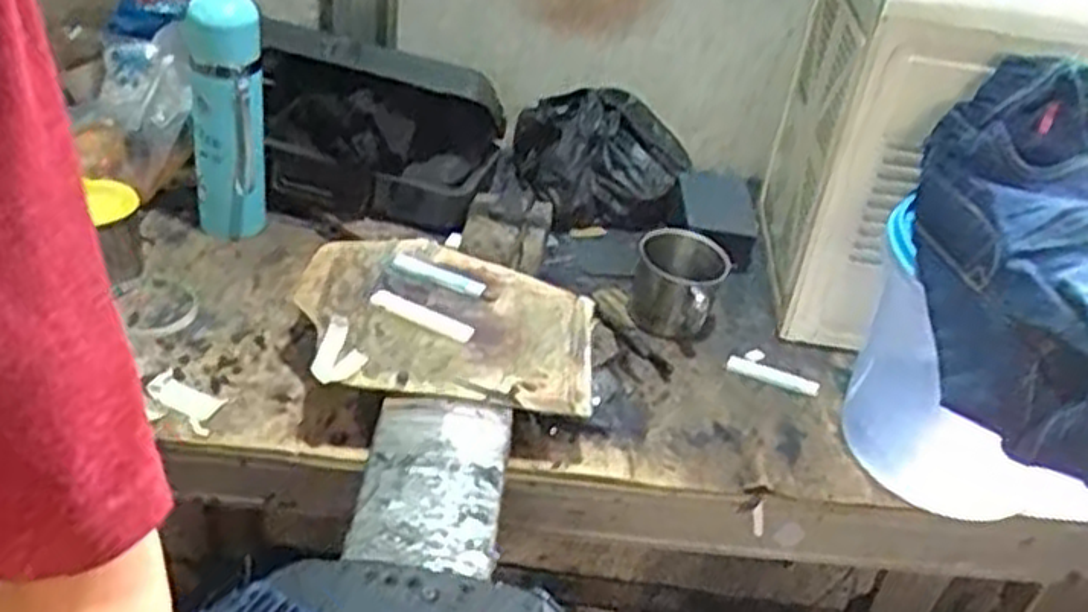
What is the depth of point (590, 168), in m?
1.015
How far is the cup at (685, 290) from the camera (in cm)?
92.1
